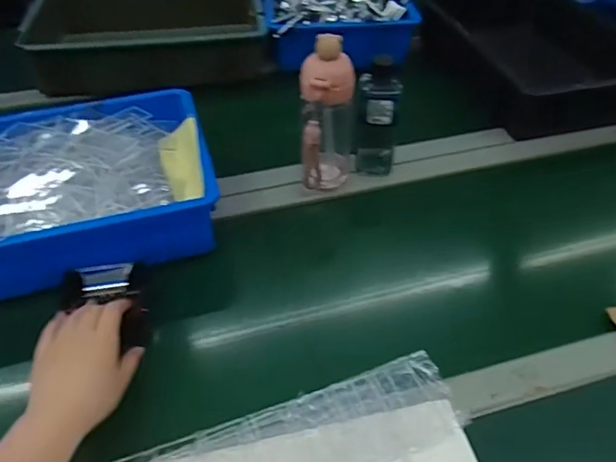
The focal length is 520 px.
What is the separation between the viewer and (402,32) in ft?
3.302

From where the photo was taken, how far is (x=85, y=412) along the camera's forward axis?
0.428m

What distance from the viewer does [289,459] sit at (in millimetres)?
447

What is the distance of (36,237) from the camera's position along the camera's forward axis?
1.723 feet

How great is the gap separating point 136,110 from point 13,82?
580 millimetres

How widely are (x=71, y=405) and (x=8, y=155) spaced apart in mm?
391

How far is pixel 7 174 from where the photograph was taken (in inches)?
25.05

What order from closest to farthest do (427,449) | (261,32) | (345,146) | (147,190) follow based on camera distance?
(427,449) → (147,190) → (345,146) → (261,32)

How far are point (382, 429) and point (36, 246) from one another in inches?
15.33

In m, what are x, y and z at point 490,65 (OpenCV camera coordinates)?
(0.282, -0.255, 0.791)

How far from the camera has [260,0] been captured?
3.447ft

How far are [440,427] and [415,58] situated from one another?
2.974 feet

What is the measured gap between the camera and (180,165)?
0.664 m

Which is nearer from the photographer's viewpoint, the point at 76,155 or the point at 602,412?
the point at 602,412

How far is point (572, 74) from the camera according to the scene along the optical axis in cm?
84.6

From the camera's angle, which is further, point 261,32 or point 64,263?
point 261,32

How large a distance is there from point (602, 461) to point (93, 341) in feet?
1.557

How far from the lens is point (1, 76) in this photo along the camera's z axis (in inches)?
43.79

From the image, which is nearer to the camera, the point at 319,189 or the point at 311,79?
the point at 311,79

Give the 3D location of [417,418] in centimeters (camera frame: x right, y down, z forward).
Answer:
(10.2, 17.4, 47.6)

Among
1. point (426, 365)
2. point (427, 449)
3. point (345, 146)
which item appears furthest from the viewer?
point (345, 146)

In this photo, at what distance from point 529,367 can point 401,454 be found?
181 millimetres

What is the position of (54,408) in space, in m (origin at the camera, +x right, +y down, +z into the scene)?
(-0.202, 0.141, 0.413)
